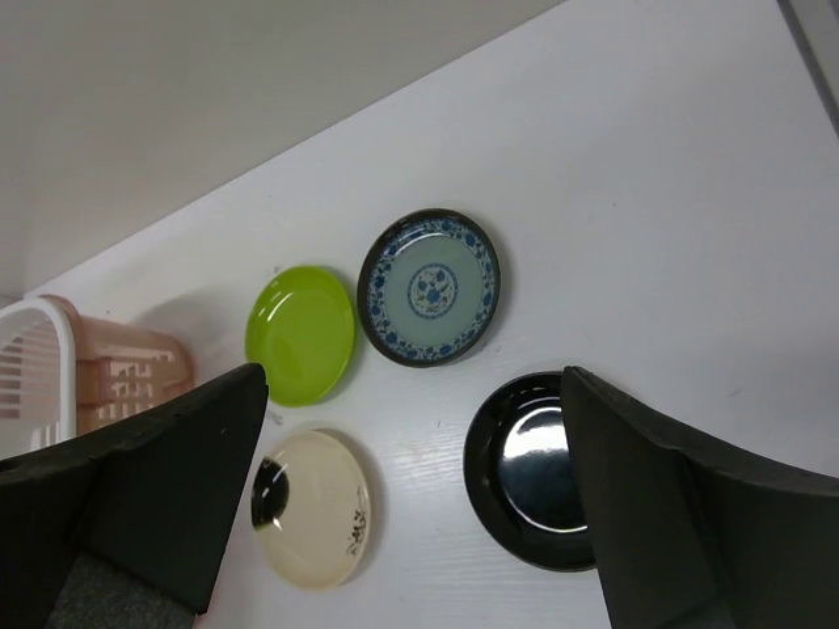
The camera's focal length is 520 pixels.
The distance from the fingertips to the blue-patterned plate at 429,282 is 13.7 inches.
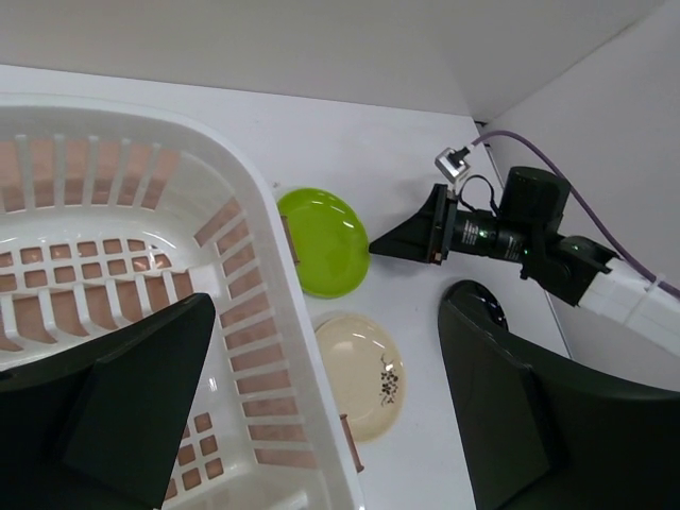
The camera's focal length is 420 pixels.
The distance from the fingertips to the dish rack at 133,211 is 13.2 inches.
